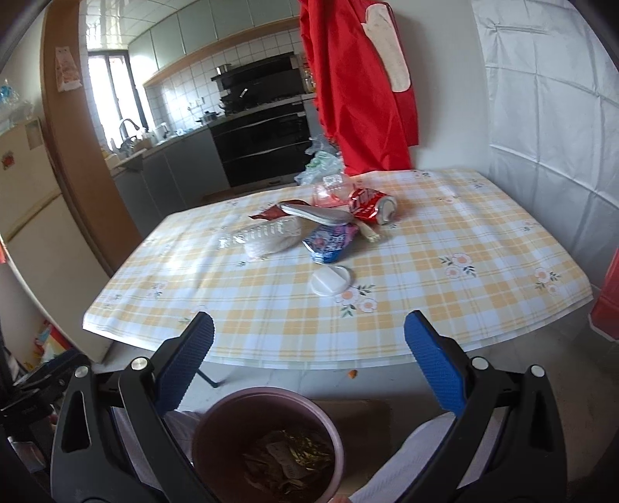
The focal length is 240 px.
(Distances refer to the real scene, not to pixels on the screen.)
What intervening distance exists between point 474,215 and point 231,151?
7.041 feet

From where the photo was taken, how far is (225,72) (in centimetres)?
190.2

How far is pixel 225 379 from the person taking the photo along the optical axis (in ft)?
2.524

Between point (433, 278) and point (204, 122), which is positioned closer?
point (433, 278)

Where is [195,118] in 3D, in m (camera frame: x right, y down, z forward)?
(-1.381, -1.546, 2.316)

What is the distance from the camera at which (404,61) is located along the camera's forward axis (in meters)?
0.454

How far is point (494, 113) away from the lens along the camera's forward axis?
51.3 cm

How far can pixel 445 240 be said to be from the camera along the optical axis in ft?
1.345

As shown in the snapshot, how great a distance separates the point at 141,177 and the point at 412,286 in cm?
187.3

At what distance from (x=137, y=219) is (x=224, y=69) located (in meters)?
1.798

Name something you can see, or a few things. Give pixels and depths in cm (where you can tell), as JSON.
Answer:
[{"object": "checked tablecloth table", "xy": [464, 247], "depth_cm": 37.9}, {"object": "white round lid", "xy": [332, 280], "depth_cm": 38.6}, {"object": "clear plastic bottle", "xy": [259, 231]}, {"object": "blue wrapper", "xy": [329, 240], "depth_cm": 45.2}, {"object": "crushed red can", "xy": [371, 203], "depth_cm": 51.3}]

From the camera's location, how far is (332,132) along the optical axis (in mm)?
662

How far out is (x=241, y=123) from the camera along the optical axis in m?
1.894

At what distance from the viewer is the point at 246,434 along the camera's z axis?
379mm

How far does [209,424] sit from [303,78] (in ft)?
8.649

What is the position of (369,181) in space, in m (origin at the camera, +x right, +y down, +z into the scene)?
(0.179, -0.202, 0.690)

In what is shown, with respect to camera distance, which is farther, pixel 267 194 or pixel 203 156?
pixel 203 156

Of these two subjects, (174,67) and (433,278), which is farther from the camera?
(174,67)
